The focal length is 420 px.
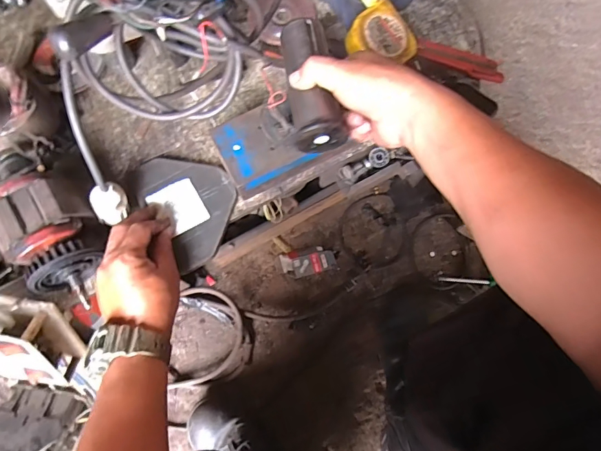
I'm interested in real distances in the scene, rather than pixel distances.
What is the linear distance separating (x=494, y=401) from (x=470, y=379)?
0.118 feet

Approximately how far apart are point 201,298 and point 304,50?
0.484m

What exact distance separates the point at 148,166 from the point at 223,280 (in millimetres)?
329

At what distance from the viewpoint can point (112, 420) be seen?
13.44 inches

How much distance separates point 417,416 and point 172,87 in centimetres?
54.1

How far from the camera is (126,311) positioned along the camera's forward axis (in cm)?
41.3

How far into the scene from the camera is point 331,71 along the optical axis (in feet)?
1.246

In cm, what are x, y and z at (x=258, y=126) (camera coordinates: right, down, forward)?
(-4.9, -11.4, 48.6)

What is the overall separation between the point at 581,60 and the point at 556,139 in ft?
0.665

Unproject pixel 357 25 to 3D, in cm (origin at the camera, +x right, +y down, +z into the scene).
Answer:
(6.4, -22.5, 47.7)

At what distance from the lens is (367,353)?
0.754 meters

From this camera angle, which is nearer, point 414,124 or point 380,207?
point 414,124

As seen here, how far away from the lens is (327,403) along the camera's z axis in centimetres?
73.4

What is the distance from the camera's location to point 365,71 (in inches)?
14.68

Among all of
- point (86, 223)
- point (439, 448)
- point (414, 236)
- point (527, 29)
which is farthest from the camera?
point (527, 29)

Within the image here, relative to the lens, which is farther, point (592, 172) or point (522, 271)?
point (592, 172)

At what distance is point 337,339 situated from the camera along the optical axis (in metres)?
0.760

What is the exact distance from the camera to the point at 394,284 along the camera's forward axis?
79.3cm

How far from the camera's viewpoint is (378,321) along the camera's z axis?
759 millimetres

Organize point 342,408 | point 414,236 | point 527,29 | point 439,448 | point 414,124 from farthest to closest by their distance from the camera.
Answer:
point 527,29, point 414,236, point 342,408, point 439,448, point 414,124

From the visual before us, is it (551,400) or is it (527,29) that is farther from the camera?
(527,29)

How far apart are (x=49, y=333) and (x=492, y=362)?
0.508 m

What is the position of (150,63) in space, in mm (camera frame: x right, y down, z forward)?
(-198, -215, 561)
